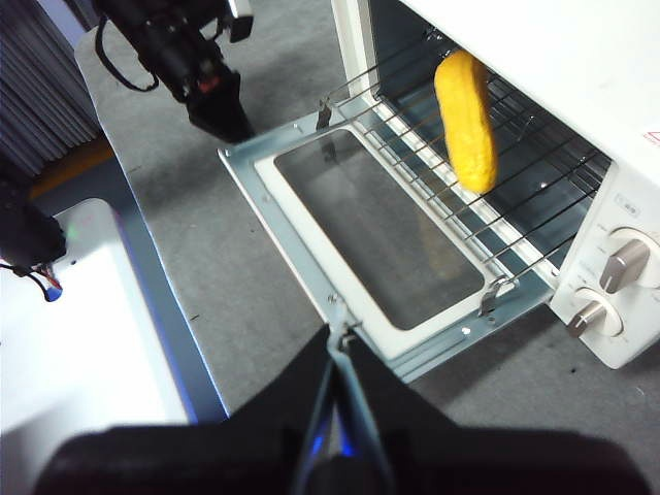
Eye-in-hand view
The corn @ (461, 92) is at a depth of 36.5 cm.
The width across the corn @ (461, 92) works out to 3.4 cm.
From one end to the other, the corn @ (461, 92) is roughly 11.8 cm.
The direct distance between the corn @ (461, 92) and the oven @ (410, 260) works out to 15.6 cm.
